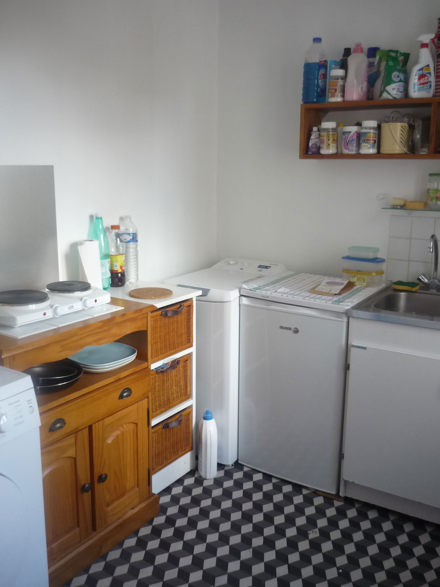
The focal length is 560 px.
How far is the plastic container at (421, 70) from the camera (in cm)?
247.4
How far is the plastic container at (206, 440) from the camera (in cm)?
258.0
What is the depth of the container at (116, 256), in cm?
246.8
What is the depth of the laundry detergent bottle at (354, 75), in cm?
246.5
